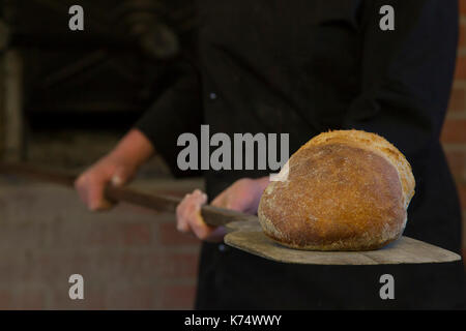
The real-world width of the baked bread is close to 0.2 m.
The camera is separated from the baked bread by 1.4 m.
